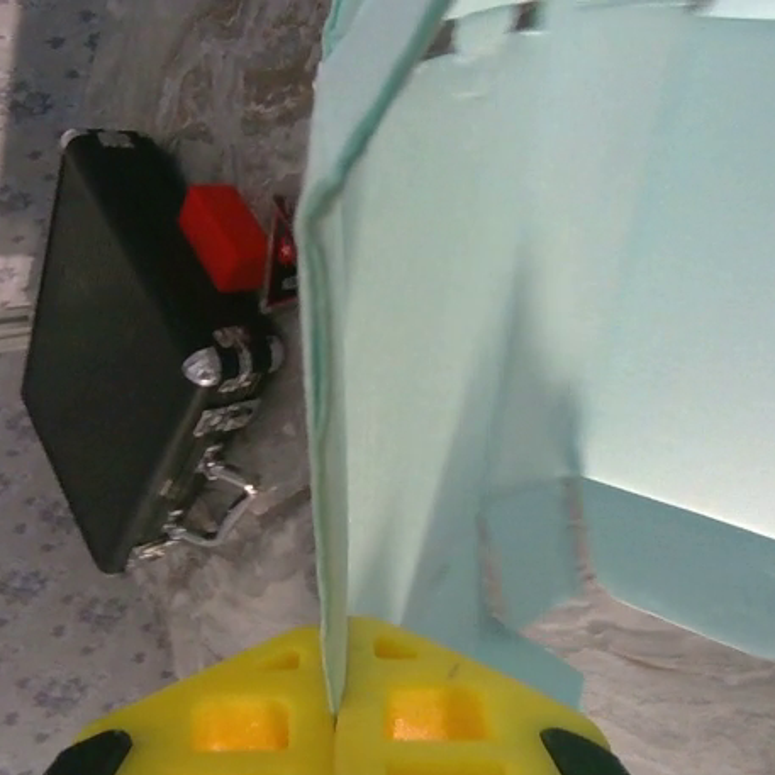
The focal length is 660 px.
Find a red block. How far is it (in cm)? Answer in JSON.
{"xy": [221, 229], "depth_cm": 37.6}
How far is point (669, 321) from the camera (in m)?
0.220
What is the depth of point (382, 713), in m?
0.069
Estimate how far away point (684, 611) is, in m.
0.243
